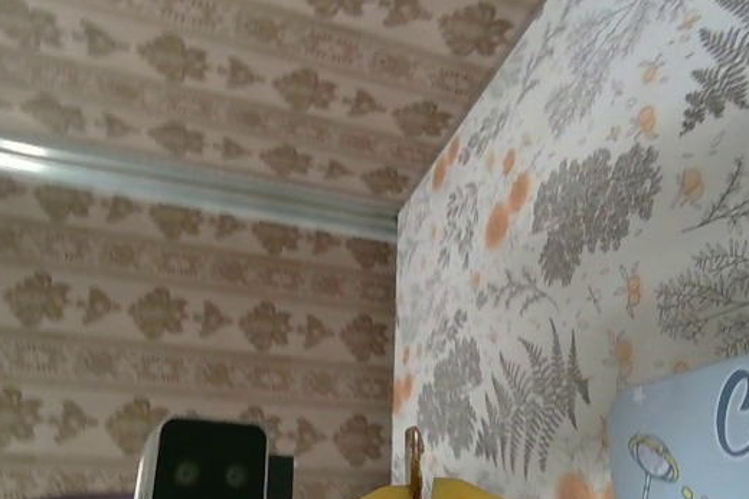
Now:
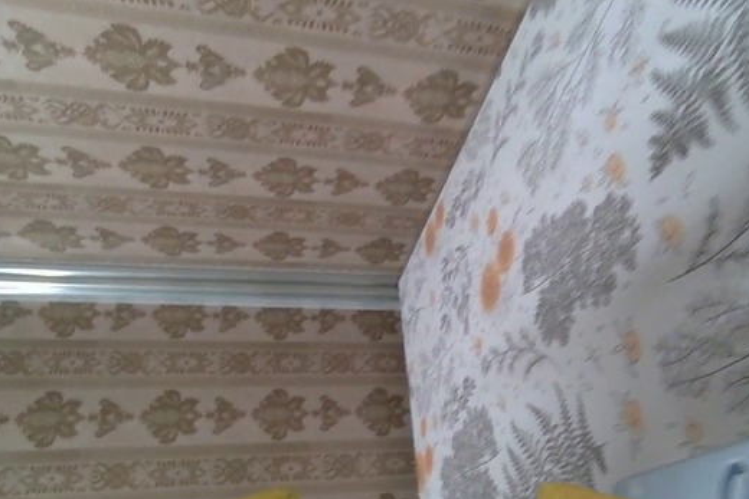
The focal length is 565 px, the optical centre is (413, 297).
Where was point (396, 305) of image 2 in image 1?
[392, 237]
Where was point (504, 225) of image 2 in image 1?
[522, 166]
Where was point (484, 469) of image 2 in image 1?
[465, 396]
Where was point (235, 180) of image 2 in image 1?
[253, 84]
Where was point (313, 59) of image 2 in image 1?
out of view
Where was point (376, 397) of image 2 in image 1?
[361, 323]
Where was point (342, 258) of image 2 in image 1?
[345, 182]
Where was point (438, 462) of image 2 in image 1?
[417, 388]
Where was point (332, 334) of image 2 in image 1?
[325, 256]
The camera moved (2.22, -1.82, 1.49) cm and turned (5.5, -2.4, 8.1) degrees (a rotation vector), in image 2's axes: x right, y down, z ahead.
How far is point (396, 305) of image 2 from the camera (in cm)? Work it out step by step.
Same point in image 1: (392, 237)
Lens distortion: small
With the camera's turn undone = (392, 237) rotated by (-5.5, 2.4, -8.1) degrees = (411, 293)
Disparity in x = 411 - 396 = 15 px
Pixels from centre = 411 - 413 = -2 px
Depth = (focal length * move right - pixels from centre * move ahead) / disparity = (565 * 2.22 - (-2) * 1.49) / 15 = (1254.3 - (-2.98)) / 15 = 1257.28 / 15 = 83.8 cm
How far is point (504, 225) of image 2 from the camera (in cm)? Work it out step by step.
Same point in image 1: (522, 166)
Lens distortion: small
With the camera's turn undone = (522, 166) rotated by (-5.5, 2.4, -8.1) degrees = (529, 206)
Disparity in x = 529 - 504 = 25 px
Pixels from centre = 529 - 413 = 116 px
Depth = (focal length * move right - pixels from centre * move ahead) / disparity = (565 * 2.22 - 116 * 1.49) / 25 = (1254.3 - 172.84) / 25 = 1081.46 / 25 = 43.3 cm
